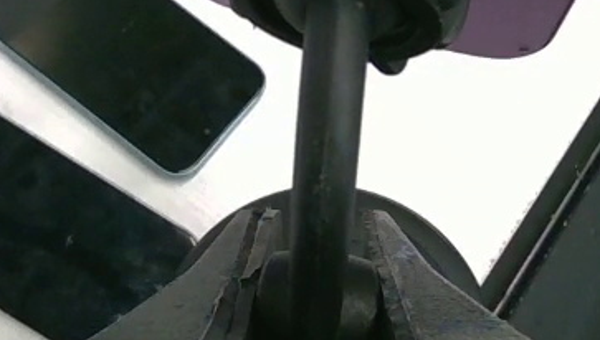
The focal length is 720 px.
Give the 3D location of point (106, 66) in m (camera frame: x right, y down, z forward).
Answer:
(-0.091, -0.049, 0.340)

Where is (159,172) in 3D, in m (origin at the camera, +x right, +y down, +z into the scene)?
(-0.065, 0.001, 0.339)

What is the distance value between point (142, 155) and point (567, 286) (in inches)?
8.67

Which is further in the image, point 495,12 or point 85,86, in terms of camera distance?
point 85,86

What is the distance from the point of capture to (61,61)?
0.337 metres

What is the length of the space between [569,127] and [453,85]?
69 mm

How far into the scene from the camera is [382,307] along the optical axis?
4.16 inches

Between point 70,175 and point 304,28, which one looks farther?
point 70,175

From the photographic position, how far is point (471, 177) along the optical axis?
367mm

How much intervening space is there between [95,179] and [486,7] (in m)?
0.242

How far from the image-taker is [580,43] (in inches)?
15.70

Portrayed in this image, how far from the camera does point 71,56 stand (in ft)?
1.112

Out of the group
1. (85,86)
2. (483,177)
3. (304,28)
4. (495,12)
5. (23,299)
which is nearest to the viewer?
(304,28)

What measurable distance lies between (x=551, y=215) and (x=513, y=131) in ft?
0.158

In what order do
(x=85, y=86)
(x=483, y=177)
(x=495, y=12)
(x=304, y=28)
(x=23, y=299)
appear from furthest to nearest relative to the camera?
(x=483, y=177), (x=85, y=86), (x=23, y=299), (x=495, y=12), (x=304, y=28)

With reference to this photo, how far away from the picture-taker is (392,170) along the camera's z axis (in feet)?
1.181

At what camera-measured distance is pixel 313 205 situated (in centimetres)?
9.8

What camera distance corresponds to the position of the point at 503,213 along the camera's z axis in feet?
1.196

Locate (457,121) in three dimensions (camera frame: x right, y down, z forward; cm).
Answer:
(8.2, -2.6, 37.3)

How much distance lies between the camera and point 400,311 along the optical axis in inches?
3.60

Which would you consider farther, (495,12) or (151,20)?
(151,20)

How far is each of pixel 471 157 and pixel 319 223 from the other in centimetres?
28.5

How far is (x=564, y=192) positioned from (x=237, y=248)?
0.976 feet
